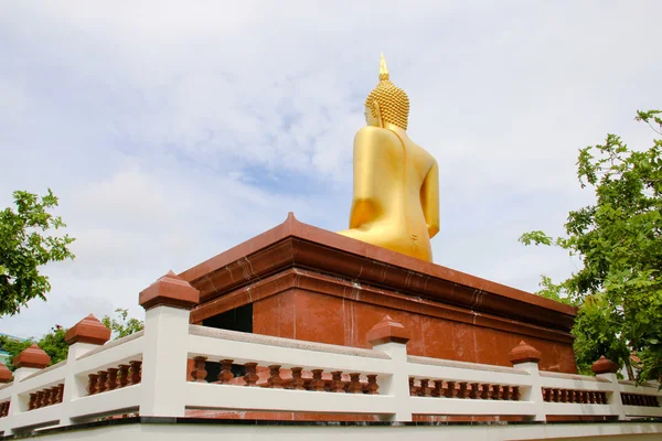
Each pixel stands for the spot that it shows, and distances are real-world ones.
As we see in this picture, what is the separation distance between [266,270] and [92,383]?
235cm

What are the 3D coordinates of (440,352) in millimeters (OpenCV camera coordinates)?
(1340, 1609, 7461)

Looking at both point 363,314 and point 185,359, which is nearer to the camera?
point 185,359

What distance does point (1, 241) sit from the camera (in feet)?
29.3

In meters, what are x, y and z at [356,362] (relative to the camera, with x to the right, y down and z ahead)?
(0.21, 1.14, 4.93)

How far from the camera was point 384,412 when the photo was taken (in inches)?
197

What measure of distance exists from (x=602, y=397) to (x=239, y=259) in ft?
17.1

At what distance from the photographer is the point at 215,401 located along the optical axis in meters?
3.98

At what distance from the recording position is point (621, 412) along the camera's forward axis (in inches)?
318

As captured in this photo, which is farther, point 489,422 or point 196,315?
point 196,315

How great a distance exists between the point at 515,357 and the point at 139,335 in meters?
4.43

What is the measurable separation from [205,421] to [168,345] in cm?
53

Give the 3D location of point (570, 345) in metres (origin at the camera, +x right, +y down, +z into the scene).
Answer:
(3.93, 2.05, 10.00)

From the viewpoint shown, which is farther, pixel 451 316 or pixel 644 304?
pixel 451 316

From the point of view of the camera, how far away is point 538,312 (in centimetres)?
926

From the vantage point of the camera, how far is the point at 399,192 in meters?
9.80

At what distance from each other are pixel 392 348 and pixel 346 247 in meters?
1.74

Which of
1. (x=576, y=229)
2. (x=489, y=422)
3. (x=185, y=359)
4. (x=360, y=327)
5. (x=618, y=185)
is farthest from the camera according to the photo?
(x=576, y=229)

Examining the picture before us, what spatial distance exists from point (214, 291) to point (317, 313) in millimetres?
1698

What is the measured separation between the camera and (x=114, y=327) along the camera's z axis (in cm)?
2173

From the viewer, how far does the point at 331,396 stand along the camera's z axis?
4.64m

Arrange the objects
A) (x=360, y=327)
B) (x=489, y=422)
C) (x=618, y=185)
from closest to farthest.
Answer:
1. (x=489, y=422)
2. (x=360, y=327)
3. (x=618, y=185)

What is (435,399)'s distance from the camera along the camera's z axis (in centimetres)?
547
